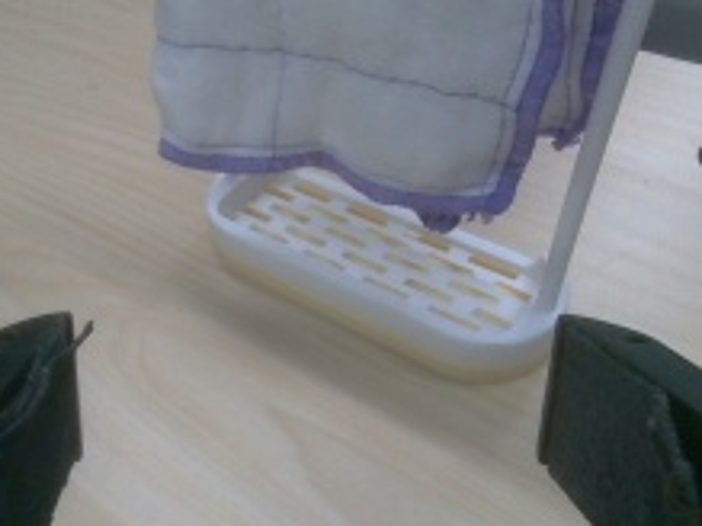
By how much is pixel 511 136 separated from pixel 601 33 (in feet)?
0.12

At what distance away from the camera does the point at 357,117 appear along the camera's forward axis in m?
0.24

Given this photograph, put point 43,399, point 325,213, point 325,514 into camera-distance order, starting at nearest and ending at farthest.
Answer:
point 43,399 → point 325,514 → point 325,213

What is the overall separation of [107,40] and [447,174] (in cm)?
35.5

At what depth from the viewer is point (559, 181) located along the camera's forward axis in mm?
373

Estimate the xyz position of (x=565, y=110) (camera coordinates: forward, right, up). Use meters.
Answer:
(0.242, 0.068, 0.049)

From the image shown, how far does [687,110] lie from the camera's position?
1.376 feet

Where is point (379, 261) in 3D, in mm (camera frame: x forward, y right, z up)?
(314, 11, 0)

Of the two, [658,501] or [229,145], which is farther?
[229,145]

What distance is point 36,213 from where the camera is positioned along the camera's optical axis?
1.166 feet

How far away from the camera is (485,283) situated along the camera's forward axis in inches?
11.97

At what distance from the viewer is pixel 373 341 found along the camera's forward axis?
29.5 cm

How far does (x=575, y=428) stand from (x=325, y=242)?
0.23 metres

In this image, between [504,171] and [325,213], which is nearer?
[504,171]

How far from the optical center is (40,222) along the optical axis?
0.35 m

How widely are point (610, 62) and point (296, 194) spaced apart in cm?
17.1

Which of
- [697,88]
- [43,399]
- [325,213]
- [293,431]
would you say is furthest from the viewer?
[697,88]

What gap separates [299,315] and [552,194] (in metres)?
0.15

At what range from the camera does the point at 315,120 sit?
0.819 feet

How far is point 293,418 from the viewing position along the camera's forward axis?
0.879ft

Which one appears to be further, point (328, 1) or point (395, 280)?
point (395, 280)

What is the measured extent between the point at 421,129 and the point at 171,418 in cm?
14.3

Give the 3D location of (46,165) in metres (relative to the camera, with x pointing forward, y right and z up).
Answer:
(0.386, -0.176, 0.057)
